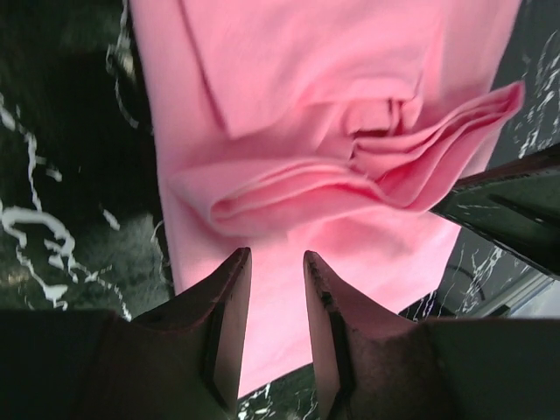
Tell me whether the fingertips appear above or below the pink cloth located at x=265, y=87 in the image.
Below
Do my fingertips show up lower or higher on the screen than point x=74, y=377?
Higher
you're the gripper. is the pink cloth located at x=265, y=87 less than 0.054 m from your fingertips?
Nope
